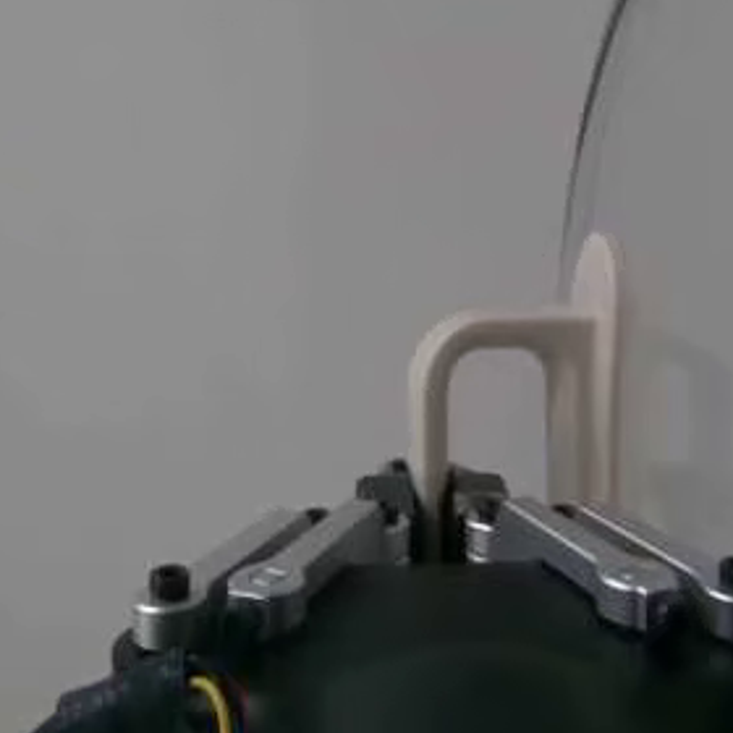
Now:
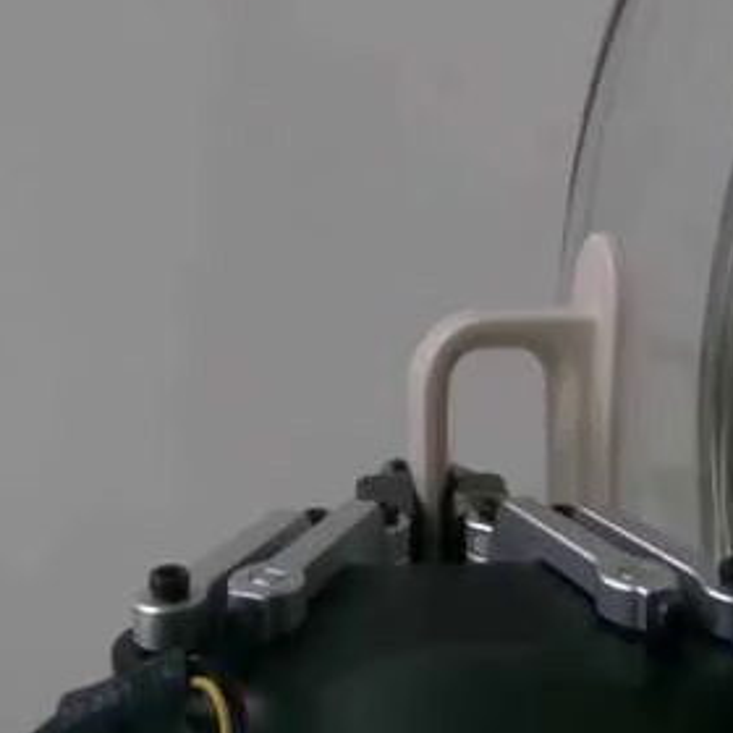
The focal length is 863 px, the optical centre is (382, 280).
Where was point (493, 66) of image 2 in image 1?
out of view
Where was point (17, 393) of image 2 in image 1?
out of view
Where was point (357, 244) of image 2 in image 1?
out of view
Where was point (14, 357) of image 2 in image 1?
out of view
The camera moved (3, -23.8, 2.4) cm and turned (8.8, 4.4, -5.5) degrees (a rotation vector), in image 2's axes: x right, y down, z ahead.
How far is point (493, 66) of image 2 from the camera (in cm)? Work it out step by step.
Same point in image 1: out of view, so can't triangulate
Estimated depth ≈ 55.1 cm
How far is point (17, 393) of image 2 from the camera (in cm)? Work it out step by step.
Same point in image 1: out of view, so can't triangulate
Estimated depth ≈ 54.5 cm
